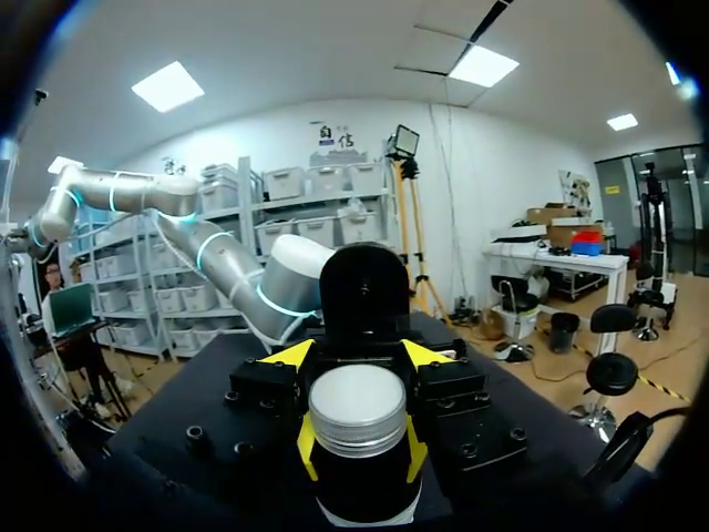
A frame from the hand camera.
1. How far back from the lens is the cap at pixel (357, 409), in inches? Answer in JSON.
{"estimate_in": 2.8}
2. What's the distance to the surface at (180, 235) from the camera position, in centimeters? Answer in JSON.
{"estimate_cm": 36.6}
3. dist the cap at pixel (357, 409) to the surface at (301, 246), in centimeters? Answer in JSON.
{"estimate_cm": 27.4}
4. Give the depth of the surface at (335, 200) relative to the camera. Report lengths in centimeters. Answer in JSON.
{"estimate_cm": 192.8}
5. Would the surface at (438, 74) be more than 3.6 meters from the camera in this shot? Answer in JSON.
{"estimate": false}
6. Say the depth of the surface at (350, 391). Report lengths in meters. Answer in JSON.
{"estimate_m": 0.081}
